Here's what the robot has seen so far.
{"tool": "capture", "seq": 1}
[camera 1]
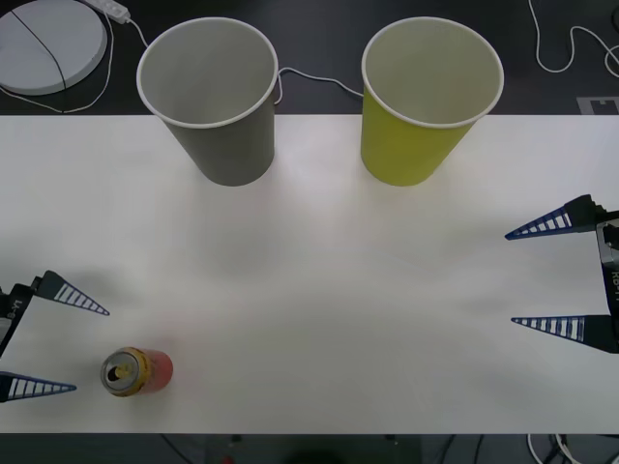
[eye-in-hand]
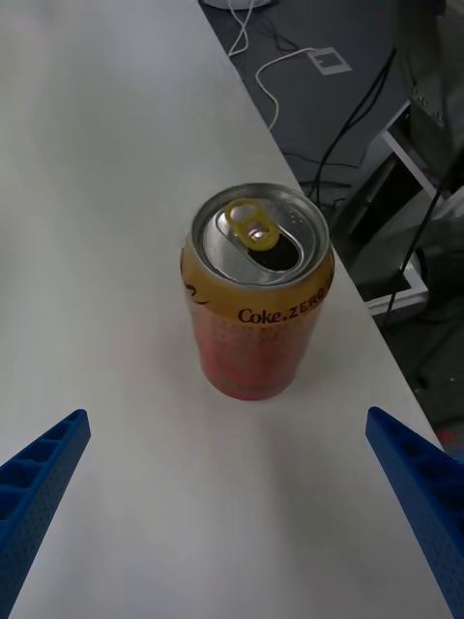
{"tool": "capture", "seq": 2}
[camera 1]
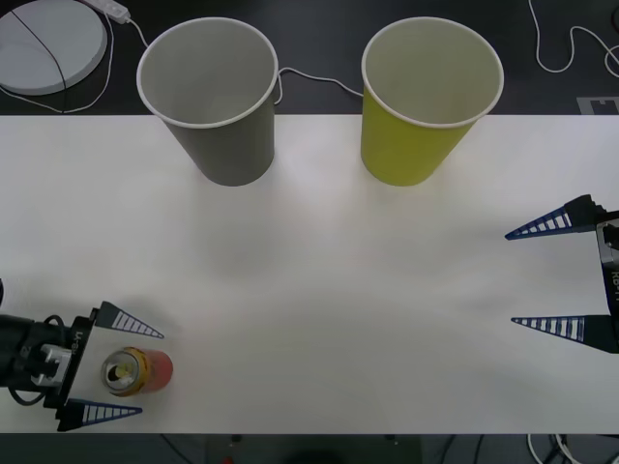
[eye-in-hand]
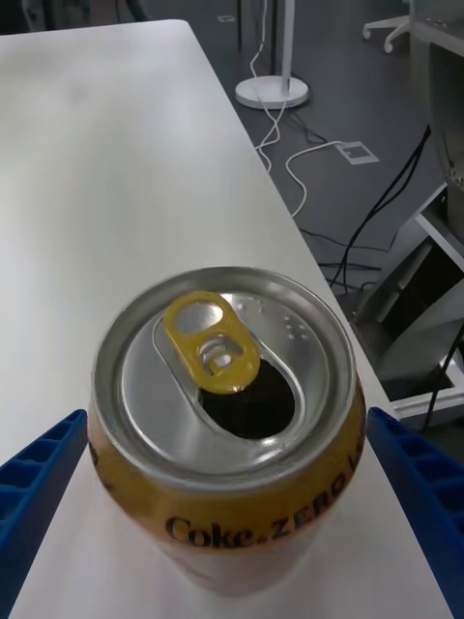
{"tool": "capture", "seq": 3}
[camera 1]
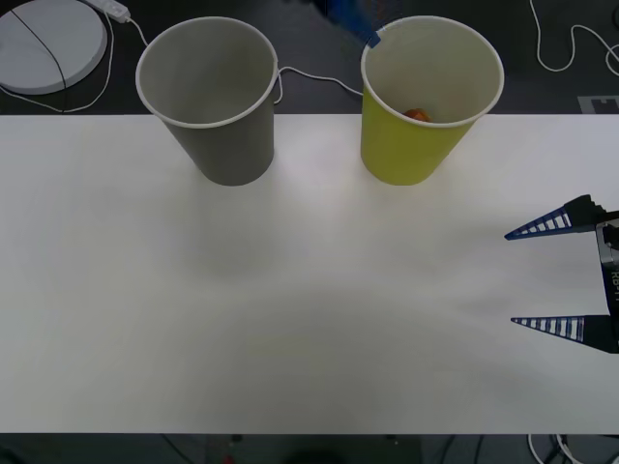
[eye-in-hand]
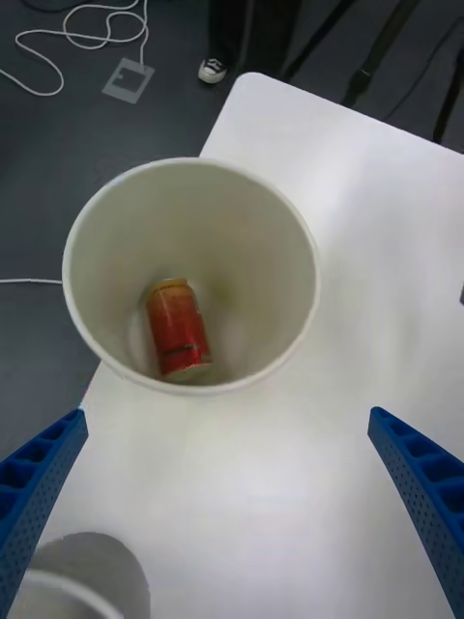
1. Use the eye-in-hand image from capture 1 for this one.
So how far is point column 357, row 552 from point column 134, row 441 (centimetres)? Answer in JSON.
{"result_cm": 14.0}
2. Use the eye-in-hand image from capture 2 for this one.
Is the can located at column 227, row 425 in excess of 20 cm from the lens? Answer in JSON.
{"result": false}
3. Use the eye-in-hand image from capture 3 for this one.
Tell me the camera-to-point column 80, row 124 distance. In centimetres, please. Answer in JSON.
{"result_cm": 157.9}
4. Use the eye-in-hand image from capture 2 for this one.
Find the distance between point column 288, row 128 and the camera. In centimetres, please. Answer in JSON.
{"result_cm": 210.7}
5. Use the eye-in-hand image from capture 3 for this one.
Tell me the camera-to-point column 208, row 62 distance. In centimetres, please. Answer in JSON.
{"result_cm": 177.8}
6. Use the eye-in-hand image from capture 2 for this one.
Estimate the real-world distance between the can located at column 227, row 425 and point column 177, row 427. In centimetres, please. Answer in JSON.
{"result_cm": 1.0}
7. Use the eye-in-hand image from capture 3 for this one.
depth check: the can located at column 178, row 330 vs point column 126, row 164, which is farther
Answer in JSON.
{"result": "point column 126, row 164"}
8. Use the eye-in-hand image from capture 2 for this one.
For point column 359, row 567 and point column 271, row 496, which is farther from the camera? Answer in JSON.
{"result": "point column 359, row 567"}
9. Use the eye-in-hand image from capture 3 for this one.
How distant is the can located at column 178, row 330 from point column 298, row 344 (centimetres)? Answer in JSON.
{"result_cm": 17.5}
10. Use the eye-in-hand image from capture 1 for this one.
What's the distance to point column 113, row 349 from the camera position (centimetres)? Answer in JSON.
{"result_cm": 26.4}
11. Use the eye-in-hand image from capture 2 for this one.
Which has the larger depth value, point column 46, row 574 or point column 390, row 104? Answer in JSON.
{"result": "point column 390, row 104"}
